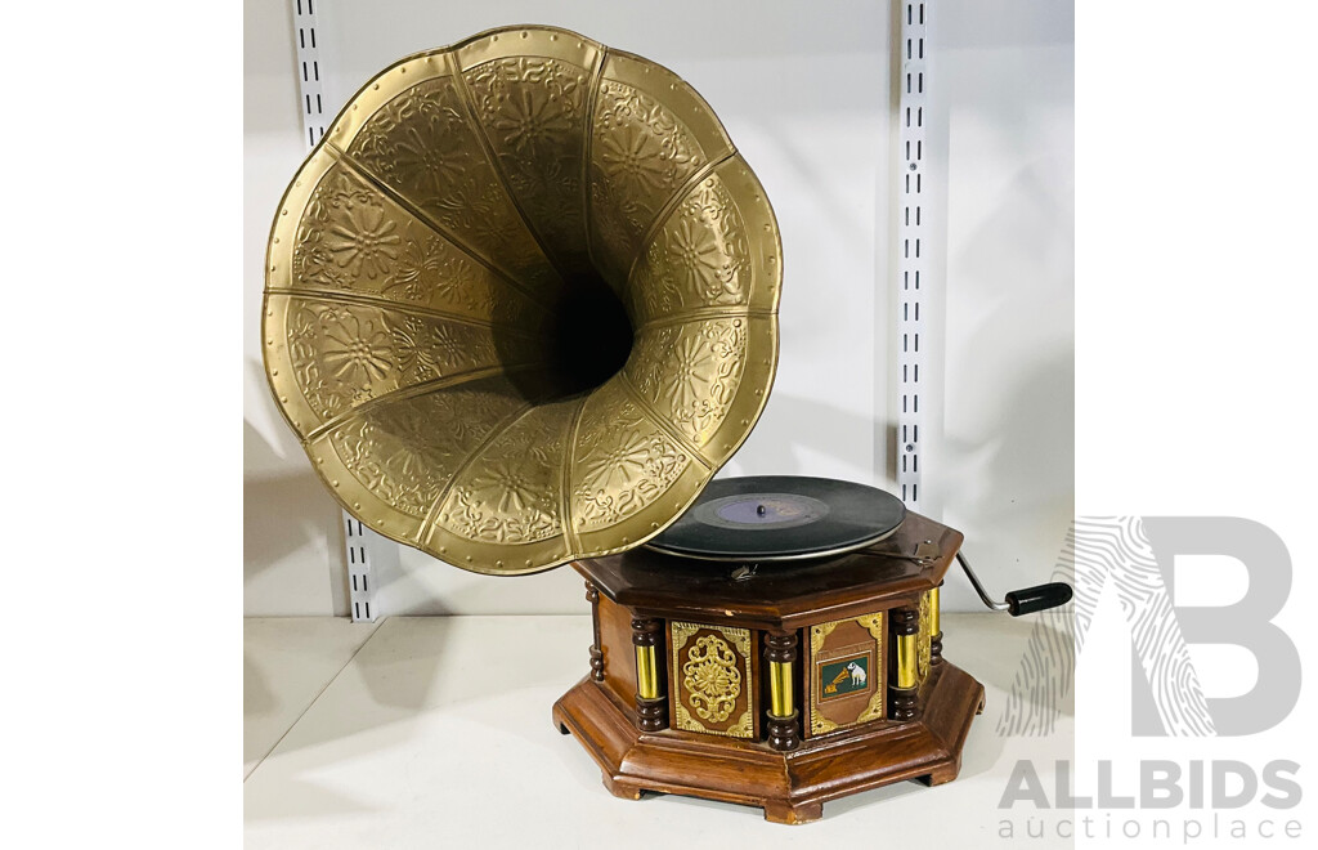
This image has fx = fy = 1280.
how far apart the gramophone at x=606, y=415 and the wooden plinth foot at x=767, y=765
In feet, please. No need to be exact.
~1ft.
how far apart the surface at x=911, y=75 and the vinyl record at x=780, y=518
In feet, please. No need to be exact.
~2ft.
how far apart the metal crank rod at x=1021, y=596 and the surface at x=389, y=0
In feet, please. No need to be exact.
~3ft.
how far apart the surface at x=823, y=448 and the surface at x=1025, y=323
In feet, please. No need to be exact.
~1ft.
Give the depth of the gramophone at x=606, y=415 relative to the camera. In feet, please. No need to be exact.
~4ft.
